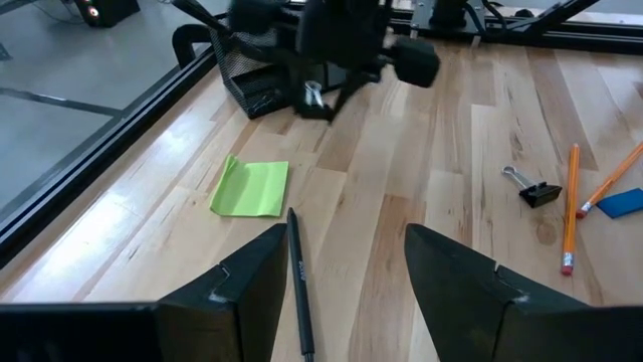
The side of the image the black pen at <306, 342> must move toward to reach the orange pencil at <628, 165> is the right.
In this shot, the vertical image direction of the orange pencil at <628, 165> with respect to the black pen at <306, 342> is up.
the depth move for the black pen at <306, 342> to reach the orange pencil at <628, 165>, relative to the camera, is farther
